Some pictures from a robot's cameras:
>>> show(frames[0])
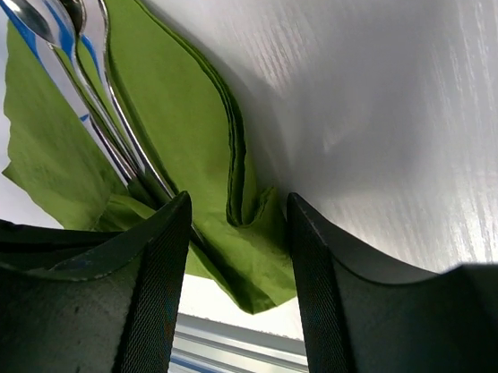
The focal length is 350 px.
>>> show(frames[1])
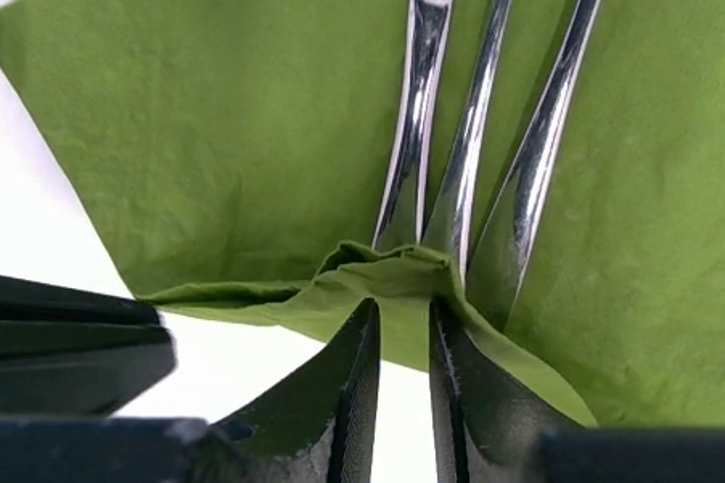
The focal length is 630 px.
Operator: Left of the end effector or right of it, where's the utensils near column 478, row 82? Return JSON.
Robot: {"value": "right"}
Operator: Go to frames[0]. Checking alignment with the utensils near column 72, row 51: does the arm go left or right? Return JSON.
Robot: {"value": "left"}
